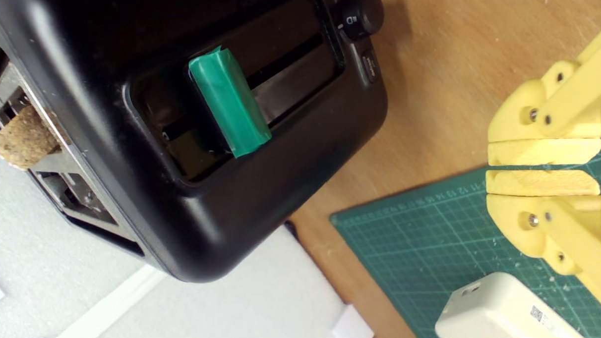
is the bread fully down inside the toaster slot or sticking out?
It's sticking partly out of the slot.
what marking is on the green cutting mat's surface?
It has a printed grid of lines, with ruler markings along the edge.
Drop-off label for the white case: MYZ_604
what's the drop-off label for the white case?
The drop-off label for the white case is MYZ_604.
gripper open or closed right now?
The gripper is closed or nearly so, with just a thin gap between the yellow fingers.
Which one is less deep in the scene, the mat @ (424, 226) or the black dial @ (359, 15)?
the black dial
